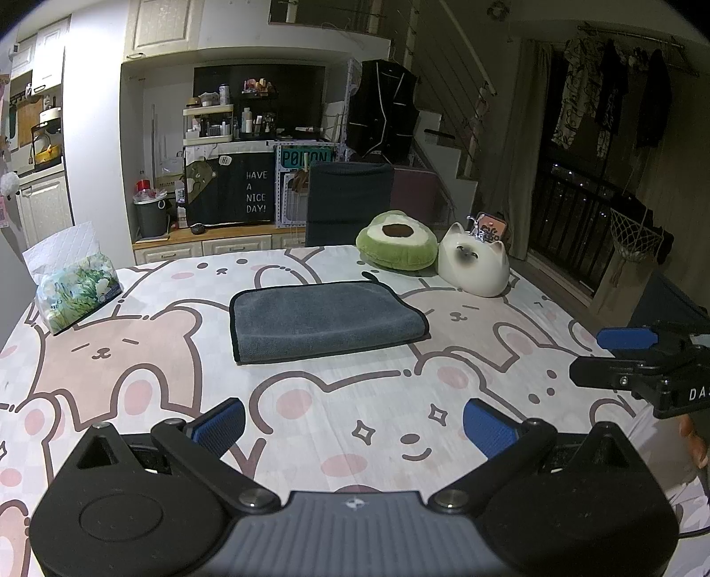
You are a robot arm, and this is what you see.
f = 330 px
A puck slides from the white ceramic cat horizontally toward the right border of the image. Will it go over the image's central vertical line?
no
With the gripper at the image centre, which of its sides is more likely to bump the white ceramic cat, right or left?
right
